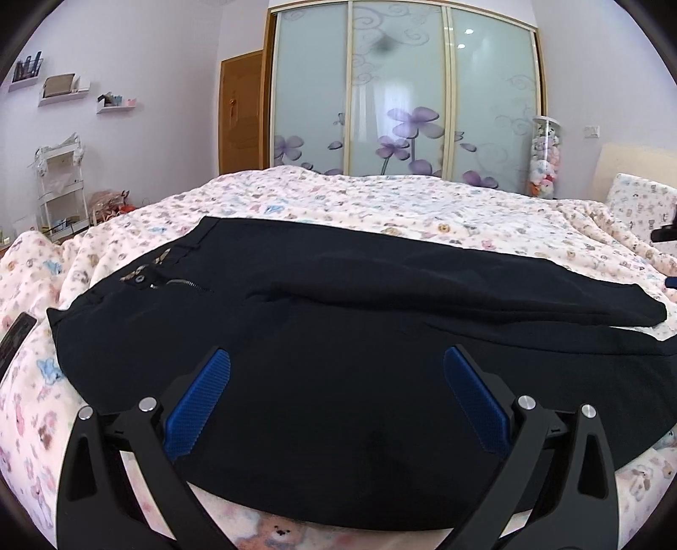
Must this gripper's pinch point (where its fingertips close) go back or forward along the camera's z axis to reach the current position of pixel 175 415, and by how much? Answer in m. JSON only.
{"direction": "back", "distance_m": 0.071}

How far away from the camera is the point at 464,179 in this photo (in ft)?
6.220

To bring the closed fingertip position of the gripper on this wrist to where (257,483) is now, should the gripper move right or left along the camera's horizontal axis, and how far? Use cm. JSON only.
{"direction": "left", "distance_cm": 4.2}

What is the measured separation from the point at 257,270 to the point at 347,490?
0.258 metres

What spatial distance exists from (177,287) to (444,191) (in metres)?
1.035

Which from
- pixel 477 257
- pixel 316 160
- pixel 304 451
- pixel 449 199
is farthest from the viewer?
pixel 316 160

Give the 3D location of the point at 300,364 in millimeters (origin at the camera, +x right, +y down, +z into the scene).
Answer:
(-28, 64, 183)

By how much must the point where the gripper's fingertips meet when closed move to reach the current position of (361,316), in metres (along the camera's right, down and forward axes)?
(0.022, 0.001, 0.107)

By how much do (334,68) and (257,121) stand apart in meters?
0.909

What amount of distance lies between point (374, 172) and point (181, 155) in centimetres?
211.7

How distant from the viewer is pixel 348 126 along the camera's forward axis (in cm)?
194.8

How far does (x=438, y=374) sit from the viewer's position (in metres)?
0.175

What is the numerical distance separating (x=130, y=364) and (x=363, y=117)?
2.264 meters

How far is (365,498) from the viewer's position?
3.78 inches

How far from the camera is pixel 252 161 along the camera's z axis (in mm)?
2544

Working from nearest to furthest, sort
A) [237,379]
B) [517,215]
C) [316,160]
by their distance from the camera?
[237,379]
[517,215]
[316,160]

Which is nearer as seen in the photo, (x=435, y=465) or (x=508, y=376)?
(x=435, y=465)

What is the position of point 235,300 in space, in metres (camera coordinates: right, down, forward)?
(-0.105, 0.023, 0.253)

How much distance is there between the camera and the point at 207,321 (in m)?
0.218

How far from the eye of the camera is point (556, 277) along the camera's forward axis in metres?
0.305

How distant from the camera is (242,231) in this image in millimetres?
445

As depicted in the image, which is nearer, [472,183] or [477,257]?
[477,257]

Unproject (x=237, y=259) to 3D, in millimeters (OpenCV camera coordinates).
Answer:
(-142, -25, 348)

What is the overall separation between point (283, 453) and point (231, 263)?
0.273 meters

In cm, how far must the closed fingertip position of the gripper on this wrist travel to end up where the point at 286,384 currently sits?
6.3

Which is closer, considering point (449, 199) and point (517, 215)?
point (517, 215)

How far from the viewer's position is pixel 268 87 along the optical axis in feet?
6.202
